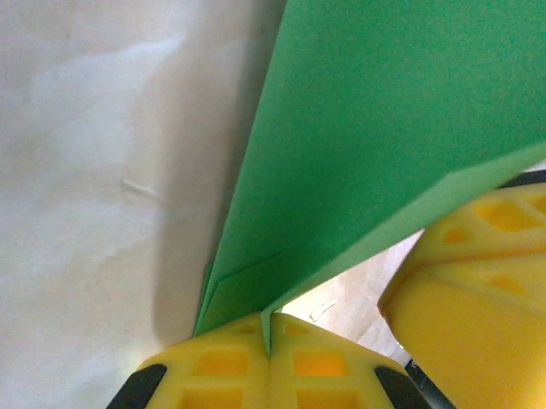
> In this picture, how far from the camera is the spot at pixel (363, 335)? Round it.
roughly 7 in
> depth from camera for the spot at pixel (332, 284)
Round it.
roughly 5 in
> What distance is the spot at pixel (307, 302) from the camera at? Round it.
roughly 4 in
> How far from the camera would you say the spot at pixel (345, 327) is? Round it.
roughly 6 in
